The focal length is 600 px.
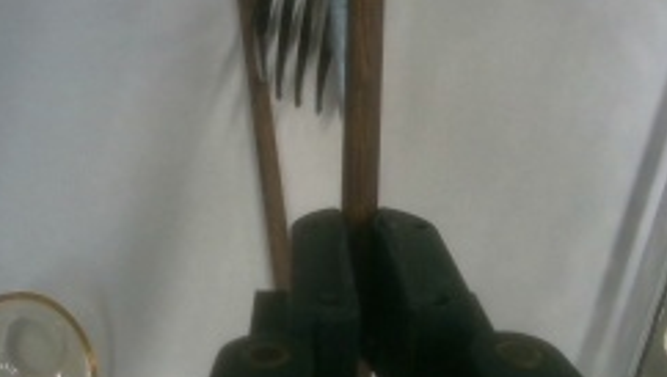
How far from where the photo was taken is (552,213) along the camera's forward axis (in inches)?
7.73

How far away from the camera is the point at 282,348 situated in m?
0.066

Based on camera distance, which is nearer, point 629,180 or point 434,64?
point 434,64

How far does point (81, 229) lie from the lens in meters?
0.150

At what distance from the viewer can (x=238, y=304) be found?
165 mm

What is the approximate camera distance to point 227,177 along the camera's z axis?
16.2 centimetres

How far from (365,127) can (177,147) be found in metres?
0.076

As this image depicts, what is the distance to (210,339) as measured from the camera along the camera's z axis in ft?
0.535

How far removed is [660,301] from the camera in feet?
0.686

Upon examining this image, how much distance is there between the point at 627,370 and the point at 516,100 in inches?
4.08

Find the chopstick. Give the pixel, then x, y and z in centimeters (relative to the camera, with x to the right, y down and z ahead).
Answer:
(362, 53), at (0.4, -2.1, 9.7)

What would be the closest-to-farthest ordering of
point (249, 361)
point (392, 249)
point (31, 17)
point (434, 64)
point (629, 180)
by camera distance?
point (249, 361) < point (392, 249) < point (31, 17) < point (434, 64) < point (629, 180)

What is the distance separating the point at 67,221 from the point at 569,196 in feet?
0.499

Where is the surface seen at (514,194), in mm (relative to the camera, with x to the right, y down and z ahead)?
(56, 2, 191)

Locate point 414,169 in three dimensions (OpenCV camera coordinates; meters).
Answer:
(0.024, -0.006, 0.180)

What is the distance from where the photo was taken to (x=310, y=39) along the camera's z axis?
6.56 inches

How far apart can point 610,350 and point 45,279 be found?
0.182 m

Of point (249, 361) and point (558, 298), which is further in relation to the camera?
point (558, 298)
